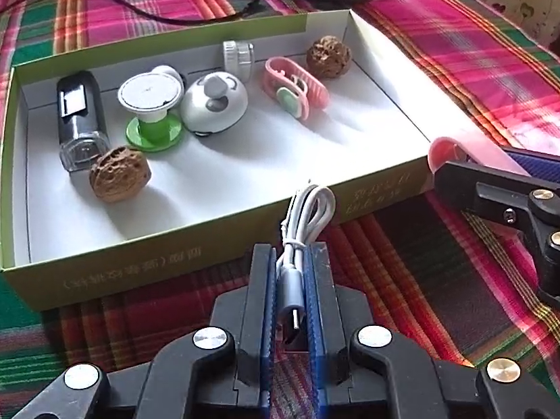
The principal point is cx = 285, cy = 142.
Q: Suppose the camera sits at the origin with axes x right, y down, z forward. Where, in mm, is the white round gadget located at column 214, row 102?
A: (-40, -26, 226)
